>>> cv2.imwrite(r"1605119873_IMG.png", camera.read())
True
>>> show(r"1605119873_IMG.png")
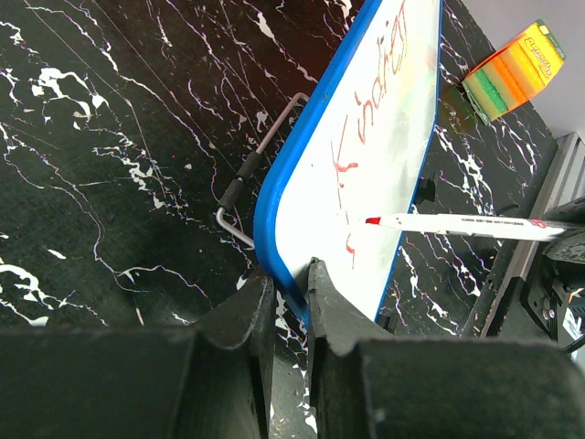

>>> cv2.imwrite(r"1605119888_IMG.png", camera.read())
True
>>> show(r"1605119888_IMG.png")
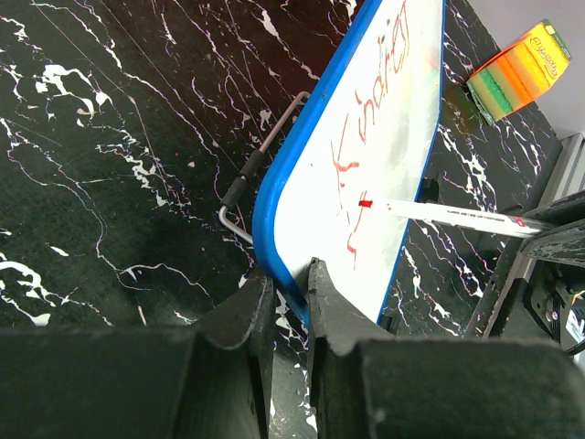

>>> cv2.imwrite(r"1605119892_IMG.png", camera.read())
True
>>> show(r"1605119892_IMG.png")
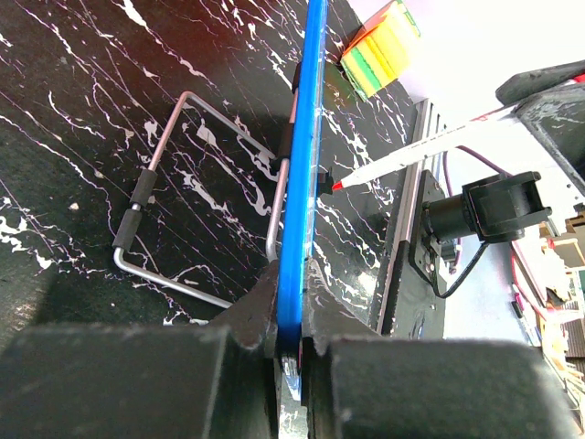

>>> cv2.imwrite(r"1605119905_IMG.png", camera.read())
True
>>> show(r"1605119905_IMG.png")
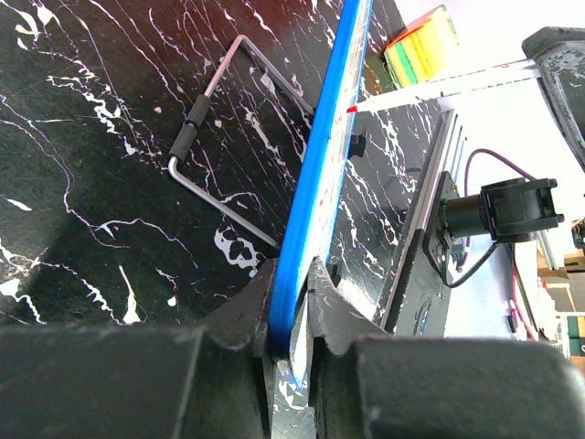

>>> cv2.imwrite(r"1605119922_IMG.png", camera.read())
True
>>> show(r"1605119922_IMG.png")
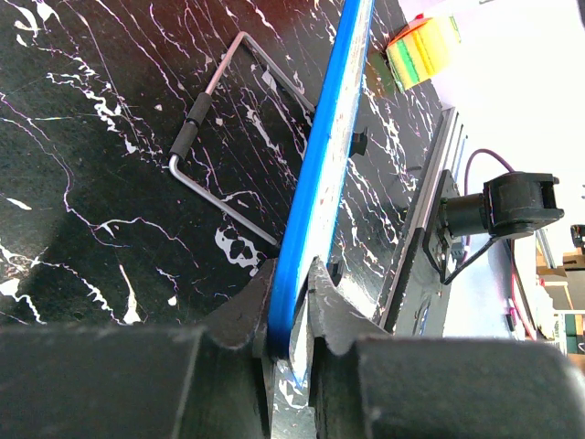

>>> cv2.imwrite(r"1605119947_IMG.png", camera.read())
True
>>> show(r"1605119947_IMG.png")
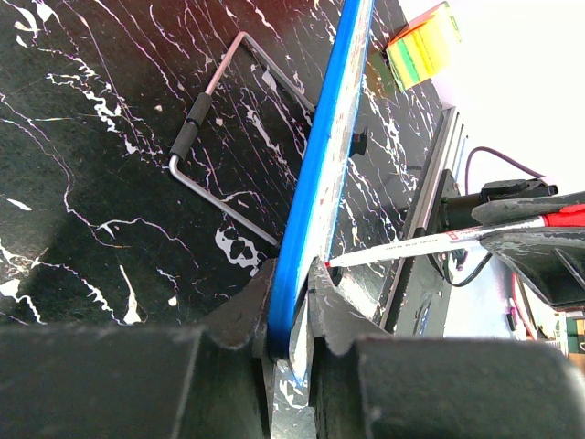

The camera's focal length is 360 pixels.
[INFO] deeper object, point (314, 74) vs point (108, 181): point (314, 74)
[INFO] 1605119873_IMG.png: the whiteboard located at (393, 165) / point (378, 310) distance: 126 mm
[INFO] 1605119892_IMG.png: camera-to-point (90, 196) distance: 221 mm
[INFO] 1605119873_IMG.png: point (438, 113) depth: 441 mm
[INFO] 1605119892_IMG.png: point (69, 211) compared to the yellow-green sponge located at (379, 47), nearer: point (69, 211)
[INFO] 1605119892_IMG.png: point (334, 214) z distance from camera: 396 mm
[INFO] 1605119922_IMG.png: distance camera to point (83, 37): 205 mm
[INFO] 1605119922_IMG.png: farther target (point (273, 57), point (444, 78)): point (444, 78)
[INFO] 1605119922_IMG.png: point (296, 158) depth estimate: 333 mm
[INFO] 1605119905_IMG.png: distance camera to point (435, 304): 504 mm
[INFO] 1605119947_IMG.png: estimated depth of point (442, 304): 526 mm
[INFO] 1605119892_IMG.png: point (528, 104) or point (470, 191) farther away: point (470, 191)
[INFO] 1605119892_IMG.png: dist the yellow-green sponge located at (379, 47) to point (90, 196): 429 mm
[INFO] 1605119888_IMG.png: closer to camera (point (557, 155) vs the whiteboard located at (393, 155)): the whiteboard located at (393, 155)
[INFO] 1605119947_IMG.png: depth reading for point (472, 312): 624 mm
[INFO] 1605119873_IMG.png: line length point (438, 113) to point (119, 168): 373 mm
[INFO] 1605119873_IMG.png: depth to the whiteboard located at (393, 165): 247 mm
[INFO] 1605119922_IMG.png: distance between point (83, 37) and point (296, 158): 185 mm
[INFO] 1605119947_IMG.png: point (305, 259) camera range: 116 mm
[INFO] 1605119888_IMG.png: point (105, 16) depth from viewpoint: 258 mm
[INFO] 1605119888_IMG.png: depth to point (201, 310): 239 mm
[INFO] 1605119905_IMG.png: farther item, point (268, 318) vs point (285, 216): point (285, 216)
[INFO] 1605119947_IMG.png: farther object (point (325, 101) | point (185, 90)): point (185, 90)
